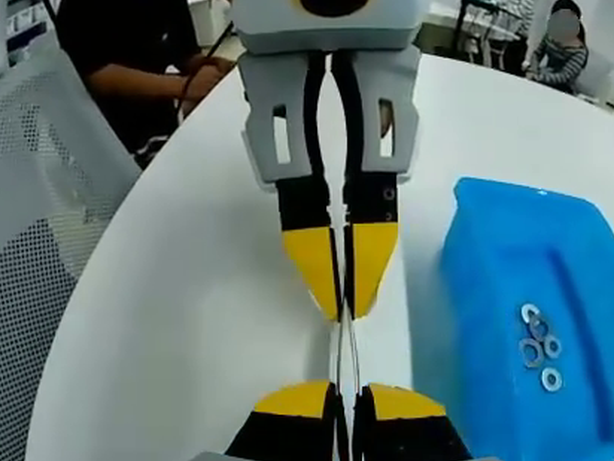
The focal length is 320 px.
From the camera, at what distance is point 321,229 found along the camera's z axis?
0.433 feet

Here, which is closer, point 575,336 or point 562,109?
point 575,336

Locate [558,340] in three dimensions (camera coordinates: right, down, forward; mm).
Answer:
(149, 67, 137)

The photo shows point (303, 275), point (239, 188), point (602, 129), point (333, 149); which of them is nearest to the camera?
point (303, 275)

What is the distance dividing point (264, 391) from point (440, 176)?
0.724 feet

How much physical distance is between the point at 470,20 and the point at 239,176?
2.094 meters

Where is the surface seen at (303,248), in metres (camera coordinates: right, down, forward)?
(-0.002, 0.008, 0.134)

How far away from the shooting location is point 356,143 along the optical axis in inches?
5.25

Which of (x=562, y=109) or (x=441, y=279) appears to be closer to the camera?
(x=441, y=279)

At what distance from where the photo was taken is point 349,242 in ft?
0.445

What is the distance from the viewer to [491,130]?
33.0 centimetres

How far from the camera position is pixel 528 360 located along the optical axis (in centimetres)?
13.3

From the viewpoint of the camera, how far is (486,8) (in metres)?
1.210

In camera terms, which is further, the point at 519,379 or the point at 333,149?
the point at 333,149

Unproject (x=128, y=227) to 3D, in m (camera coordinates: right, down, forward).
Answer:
(-0.138, -0.003, 0.215)

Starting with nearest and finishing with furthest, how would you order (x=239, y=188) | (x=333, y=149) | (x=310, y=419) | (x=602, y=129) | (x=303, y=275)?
(x=310, y=419), (x=303, y=275), (x=239, y=188), (x=333, y=149), (x=602, y=129)

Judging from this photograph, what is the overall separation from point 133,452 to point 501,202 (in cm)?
25.2

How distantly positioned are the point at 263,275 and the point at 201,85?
664 mm

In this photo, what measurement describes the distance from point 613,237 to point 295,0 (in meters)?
0.227

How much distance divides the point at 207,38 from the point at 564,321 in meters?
4.256

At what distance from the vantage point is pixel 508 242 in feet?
0.615

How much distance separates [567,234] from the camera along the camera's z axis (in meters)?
0.173

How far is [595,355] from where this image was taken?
12.5 cm
